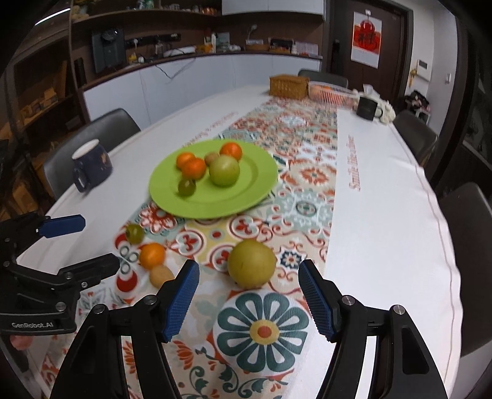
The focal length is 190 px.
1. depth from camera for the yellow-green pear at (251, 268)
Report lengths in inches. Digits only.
6.6
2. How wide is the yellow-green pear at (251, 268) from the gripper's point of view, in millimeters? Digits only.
46
